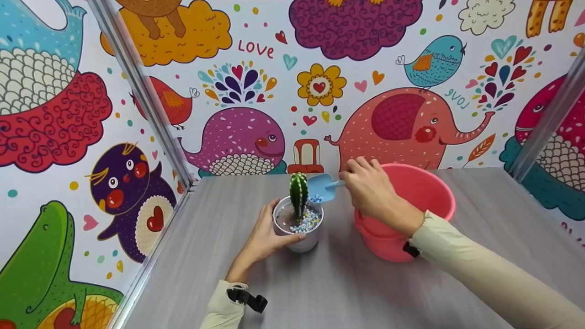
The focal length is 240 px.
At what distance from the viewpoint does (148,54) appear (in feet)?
2.195

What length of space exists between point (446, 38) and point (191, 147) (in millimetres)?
847

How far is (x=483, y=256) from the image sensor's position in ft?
1.174

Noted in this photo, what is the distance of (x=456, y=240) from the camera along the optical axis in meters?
0.378

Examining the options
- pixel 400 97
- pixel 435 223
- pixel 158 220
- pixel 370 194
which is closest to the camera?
pixel 435 223

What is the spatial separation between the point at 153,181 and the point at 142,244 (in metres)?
0.193

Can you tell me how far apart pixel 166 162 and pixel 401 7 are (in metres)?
0.849

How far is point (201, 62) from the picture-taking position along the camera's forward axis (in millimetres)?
680

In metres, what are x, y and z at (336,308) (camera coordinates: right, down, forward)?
(0.097, 0.331, 0.535)

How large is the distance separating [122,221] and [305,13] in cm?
72.7

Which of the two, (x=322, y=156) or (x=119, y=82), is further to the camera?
(x=322, y=156)

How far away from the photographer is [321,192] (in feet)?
2.055

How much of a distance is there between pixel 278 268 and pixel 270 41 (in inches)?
23.57

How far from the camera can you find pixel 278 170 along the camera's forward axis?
90.7 centimetres

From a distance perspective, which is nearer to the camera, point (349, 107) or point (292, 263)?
point (292, 263)

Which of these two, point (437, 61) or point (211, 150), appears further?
point (211, 150)

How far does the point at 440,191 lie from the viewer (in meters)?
0.563

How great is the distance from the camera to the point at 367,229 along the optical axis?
1.905ft

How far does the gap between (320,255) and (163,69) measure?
2.278 ft

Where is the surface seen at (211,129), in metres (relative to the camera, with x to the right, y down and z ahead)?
(-0.280, -0.106, 0.814)

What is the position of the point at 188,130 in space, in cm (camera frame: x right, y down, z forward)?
(-36.2, -10.2, 82.2)

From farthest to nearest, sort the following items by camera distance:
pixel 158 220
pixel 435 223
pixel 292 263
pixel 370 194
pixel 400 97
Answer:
1. pixel 158 220
2. pixel 400 97
3. pixel 292 263
4. pixel 370 194
5. pixel 435 223

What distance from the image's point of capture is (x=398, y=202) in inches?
17.33
